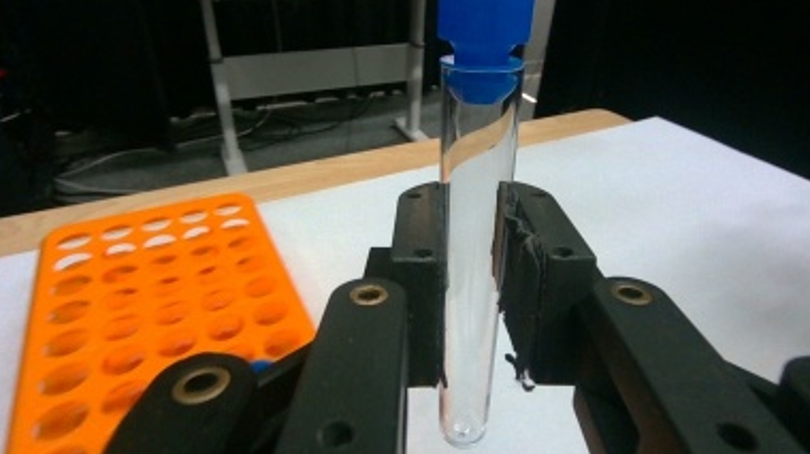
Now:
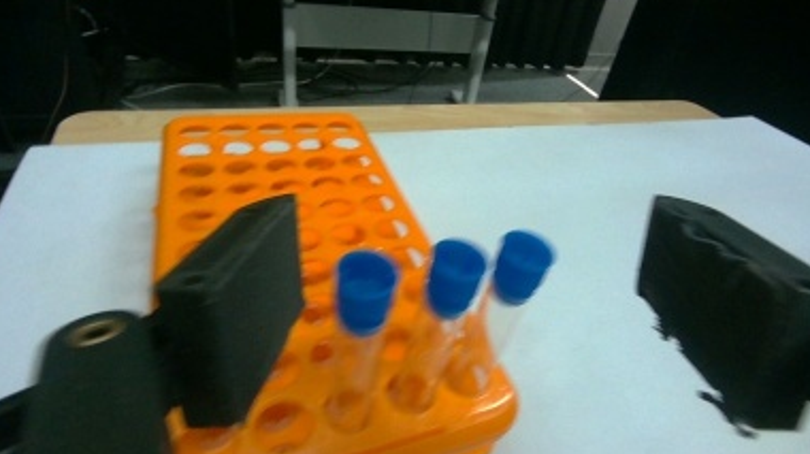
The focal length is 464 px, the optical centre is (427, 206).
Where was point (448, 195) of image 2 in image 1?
[353, 252]
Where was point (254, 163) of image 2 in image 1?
[135, 264]
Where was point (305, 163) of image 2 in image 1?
[190, 254]
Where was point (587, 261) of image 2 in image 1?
hidden
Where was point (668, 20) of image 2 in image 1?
[583, 27]
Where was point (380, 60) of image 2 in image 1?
[320, 99]
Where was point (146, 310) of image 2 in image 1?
hidden
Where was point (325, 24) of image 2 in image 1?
[256, 74]
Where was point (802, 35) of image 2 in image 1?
[700, 28]
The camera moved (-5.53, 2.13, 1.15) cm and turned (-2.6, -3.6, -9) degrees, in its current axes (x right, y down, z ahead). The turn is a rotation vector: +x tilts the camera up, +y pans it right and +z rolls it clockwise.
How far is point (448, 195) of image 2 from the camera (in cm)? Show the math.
In image 1: (353, 252)
Lens distortion: small
Without the rotation = (353, 252) rotated by (2.6, 3.6, 9) degrees = (378, 221)
Parallax in x = 378 − 448 = -70 px
Pixels from centre = 378 − 427 = -49 px
Depth = (focal length × move right − pixels from centre × move ahead) ÷ parallax = (464 × (-5.53) − (-49) × 1.15) ÷ (-70) = (-2565.92 − (-56.35)) ÷ (-70) = -2509.57 ÷ (-70) = 35.9 cm
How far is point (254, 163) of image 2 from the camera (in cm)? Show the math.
In image 1: (135, 264)
Lens distortion: small
Without the rotation = (135, 264) rotated by (2.6, 3.6, 9) degrees = (171, 199)
Parallax in x = 171 − 254 = -83 px
Pixels from centre = 171 − 427 = -256 px
Depth = (focal length × move right − pixels from centre × move ahead) ÷ parallax = (464 × (-5.53) − (-256) × 1.15) ÷ (-83) = (-2565.92 − (-294.4)) ÷ (-83) = -2271.52 ÷ (-83) = 27.4 cm
